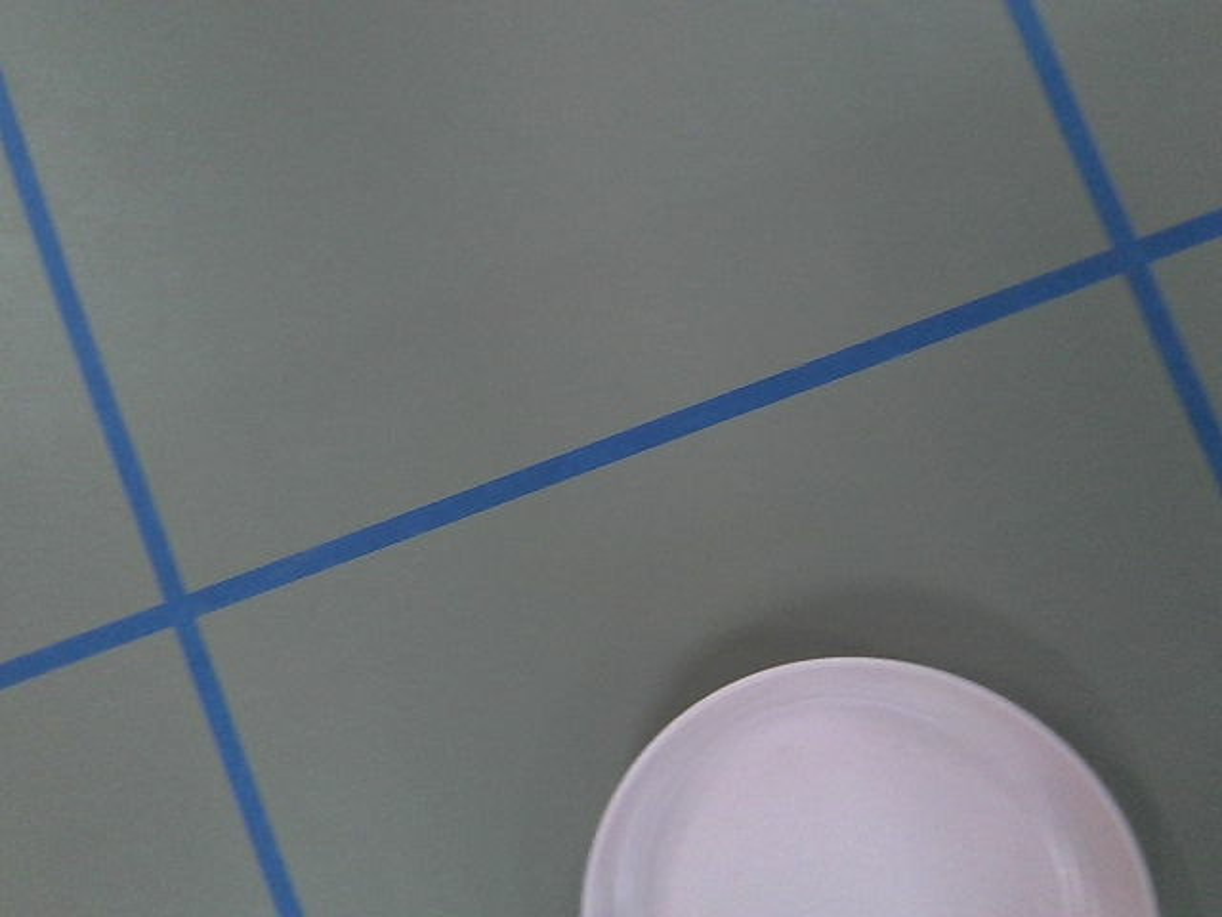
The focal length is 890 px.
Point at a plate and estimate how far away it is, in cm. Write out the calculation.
Position in the image: (825, 788)
Edge pixels: (619, 788), (1104, 788)
Size in pixels = 1104 − 619 = 485 px
Real size ≈ 16.8 cm
Depth = focal length × real size ÷ size in pixels = 890 × 16.8 ÷ 485 = 30.8 cm
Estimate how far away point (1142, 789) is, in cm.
32.7
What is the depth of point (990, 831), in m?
0.325
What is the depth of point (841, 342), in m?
0.342
